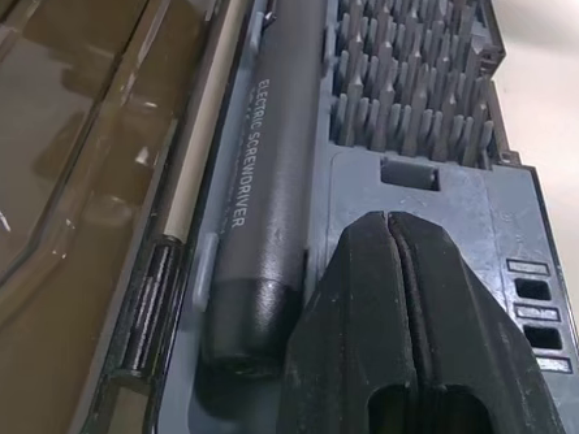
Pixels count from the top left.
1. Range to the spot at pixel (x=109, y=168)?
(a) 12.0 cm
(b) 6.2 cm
(a) 12.0 cm
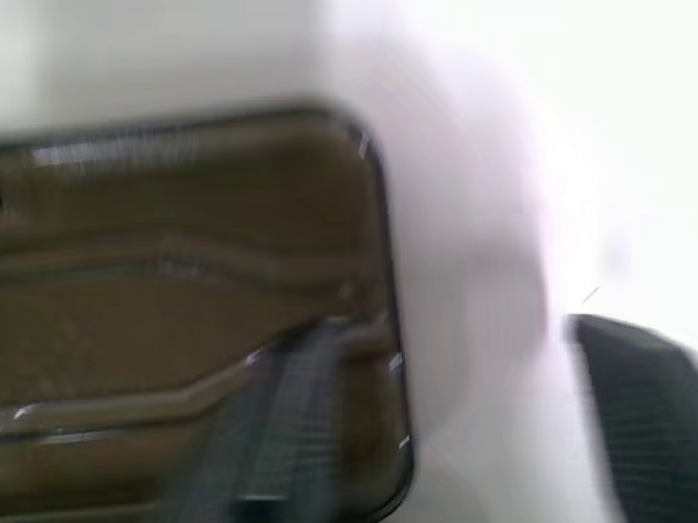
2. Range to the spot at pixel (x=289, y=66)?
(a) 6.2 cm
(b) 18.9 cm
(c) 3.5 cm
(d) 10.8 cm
(d) 10.8 cm
